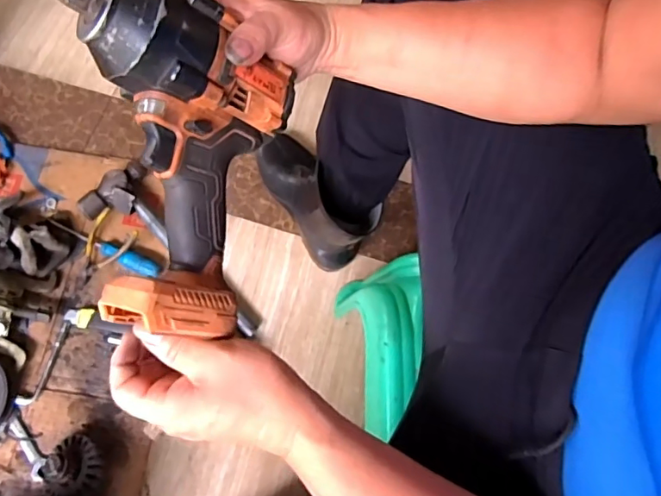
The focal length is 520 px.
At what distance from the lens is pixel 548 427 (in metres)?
0.37

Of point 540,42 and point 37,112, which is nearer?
point 540,42

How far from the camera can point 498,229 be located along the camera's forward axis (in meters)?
0.46

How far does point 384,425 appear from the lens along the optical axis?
1.793 ft

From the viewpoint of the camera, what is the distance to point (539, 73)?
39.5cm

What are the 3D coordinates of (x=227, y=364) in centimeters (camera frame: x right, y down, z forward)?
(-6.3, 6.9, 31.3)

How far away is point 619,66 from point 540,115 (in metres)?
0.06

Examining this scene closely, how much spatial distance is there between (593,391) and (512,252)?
0.13m

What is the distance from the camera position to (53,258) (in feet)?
2.35

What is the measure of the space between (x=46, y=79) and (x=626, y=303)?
0.91 meters

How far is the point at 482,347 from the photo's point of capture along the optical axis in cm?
43.7

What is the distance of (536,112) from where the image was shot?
42.3cm

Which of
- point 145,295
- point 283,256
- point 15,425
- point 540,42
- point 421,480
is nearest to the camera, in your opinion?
point 145,295

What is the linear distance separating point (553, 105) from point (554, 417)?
8.63 inches

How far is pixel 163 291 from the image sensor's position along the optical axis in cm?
29.5

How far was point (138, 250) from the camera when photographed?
75.6 centimetres

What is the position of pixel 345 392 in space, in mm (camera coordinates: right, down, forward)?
(13, 196, 752)

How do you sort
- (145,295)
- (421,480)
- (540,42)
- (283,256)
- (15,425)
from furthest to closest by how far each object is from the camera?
1. (283,256)
2. (15,425)
3. (540,42)
4. (421,480)
5. (145,295)

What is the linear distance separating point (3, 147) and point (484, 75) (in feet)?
2.48

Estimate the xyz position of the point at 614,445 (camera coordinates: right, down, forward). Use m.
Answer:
(0.159, 0.112, 0.343)

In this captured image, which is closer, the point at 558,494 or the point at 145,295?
the point at 145,295

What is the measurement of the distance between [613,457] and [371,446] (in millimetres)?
137

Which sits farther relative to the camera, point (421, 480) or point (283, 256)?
point (283, 256)
